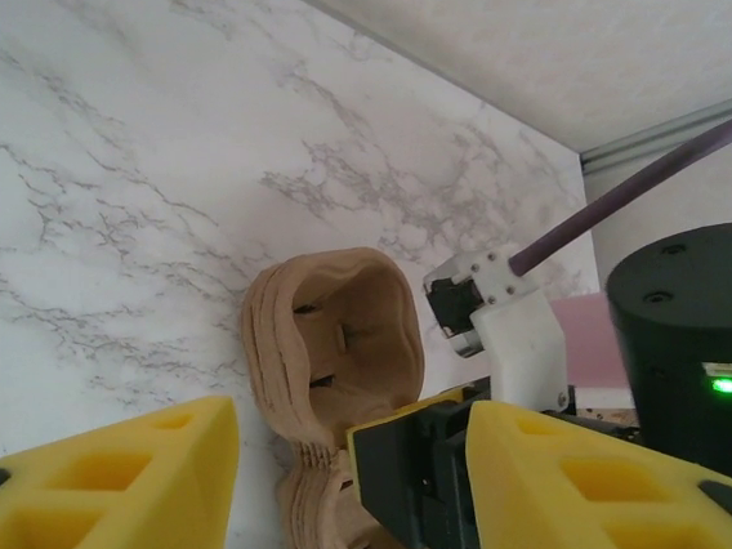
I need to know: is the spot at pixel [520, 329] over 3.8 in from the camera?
Yes.
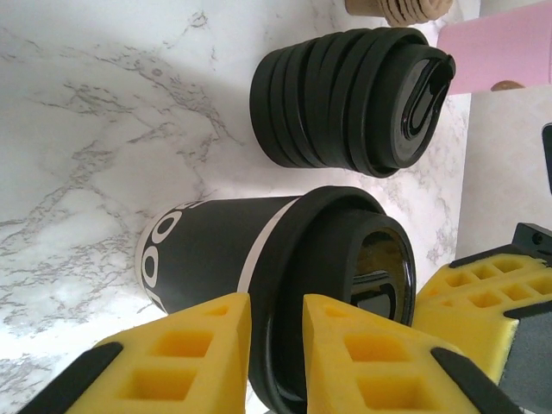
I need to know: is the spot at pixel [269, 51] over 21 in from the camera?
No.
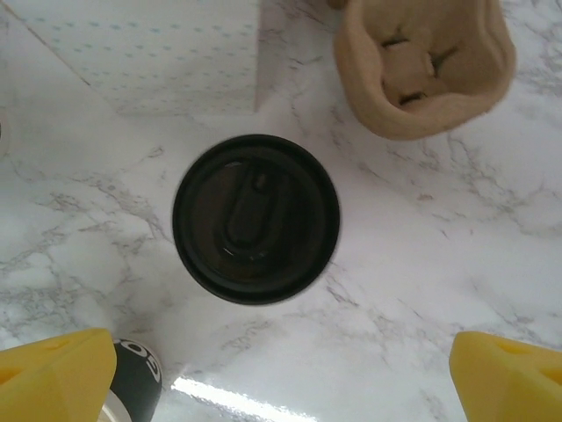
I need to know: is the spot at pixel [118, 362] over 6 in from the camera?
Yes.
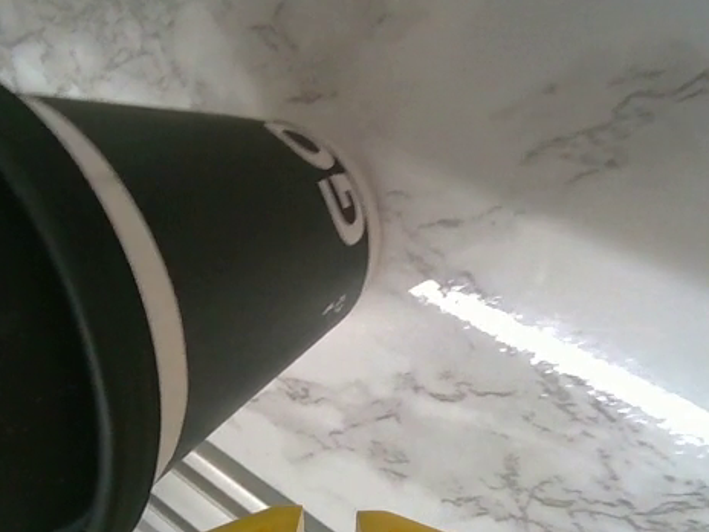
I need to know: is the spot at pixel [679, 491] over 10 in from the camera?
No.
